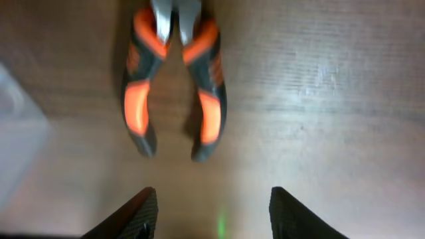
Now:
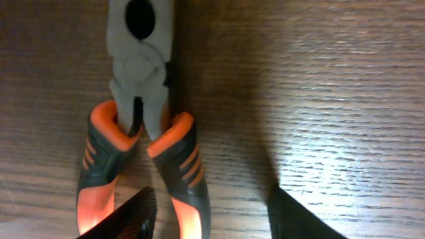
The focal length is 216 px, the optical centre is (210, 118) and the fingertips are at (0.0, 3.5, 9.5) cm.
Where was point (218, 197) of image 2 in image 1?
[231, 96]
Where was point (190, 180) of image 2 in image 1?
[215, 81]
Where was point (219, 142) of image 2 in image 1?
[236, 49]
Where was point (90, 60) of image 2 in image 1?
out of view
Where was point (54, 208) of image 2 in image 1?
[96, 108]
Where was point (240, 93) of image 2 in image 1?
[258, 5]
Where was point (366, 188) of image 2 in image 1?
[348, 87]
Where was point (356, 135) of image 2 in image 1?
[350, 42]
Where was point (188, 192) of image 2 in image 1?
[214, 89]
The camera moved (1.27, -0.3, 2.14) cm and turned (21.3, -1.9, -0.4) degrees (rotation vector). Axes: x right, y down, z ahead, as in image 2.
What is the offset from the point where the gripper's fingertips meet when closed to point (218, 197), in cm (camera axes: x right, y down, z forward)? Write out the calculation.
Match in image 1: (231, 96)
Lens distortion: small
Without the rotation = (231, 96) rotated by (-21.3, 1.9, 0.4) degrees = (239, 178)
Disparity in x = 239 - 218 = 21 px
Pixels from centre = 239 - 210 = 29 px
Depth = (focal length * move right - pixels from centre * move ahead) / disparity = (216 * 1.27 - 29 * 2.14) / 21 = (274.32 - 62.06) / 21 = 212.26 / 21 = 10.1 cm
Right of the camera = (x - centre x) * depth / focal length = (218 - 210) * 10.1 / 216 = 0.4 cm
Down from the camera = (y - centre y) * depth / focal length = (197 - 118) * 10.1 / 216 = 3.7 cm
Offset = (right, down, depth) - fingertips = (0.4, 3.7, 10.1) - (0.0, 3.5, 9.5) = (0.4, 0.2, 0.6) cm
Would the fingertips close on that exact spot? yes
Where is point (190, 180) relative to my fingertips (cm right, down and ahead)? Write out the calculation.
Match in image 1: (215, 81)
Lens distortion: small
Without the rotation = (215, 81) rotated by (-21.3, 1.9, 0.4) degrees = (222, 162)
Disparity in x = 222 - 190 = 32 px
Pixels from centre = 222 - 210 = 12 px
Depth = (focal length * move right - pixels from centre * move ahead) / disparity = (216 * 1.27 - 12 * 2.14) / 32 = (274.32 - 25.68) / 32 = 248.64 / 32 = 7.8 cm
Right of the camera = (x - centre x) * depth / focal length = (190 - 210) * 7.8 / 216 = -0.7 cm
Down from the camera = (y - centre y) * depth / focal length = (180 - 118) * 7.8 / 216 = 2.2 cm
Offset = (right, down, depth) - fingertips = (-0.7, 2.2, 7.8) - (0.0, 3.5, 9.5) = (-0.7, -1.3, -1.7) cm
Would the fingertips close on that exact spot? no
